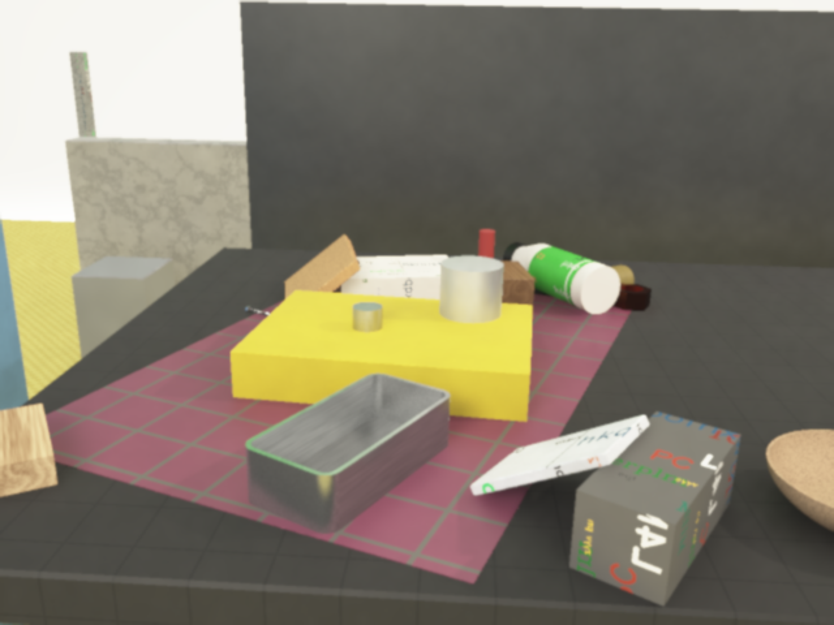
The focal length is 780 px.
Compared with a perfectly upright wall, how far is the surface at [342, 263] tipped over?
Roughly 52 degrees
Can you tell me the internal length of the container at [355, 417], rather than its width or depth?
Roughly 0.11 m
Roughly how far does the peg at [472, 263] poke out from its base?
Roughly 0.04 m
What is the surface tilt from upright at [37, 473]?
Roughly 0 degrees
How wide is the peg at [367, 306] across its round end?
Roughly 0.02 m
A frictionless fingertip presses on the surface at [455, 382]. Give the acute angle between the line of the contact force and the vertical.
Roughly 90 degrees
